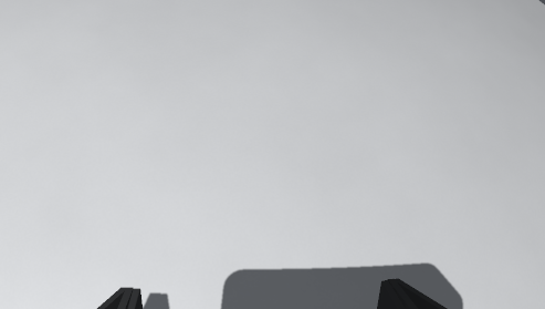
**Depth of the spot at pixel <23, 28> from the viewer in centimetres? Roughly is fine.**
18

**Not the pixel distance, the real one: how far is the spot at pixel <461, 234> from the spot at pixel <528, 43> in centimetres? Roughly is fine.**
15

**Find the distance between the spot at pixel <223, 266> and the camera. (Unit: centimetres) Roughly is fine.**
14

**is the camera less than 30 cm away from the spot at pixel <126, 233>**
yes

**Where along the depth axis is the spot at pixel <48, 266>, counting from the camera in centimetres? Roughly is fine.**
13

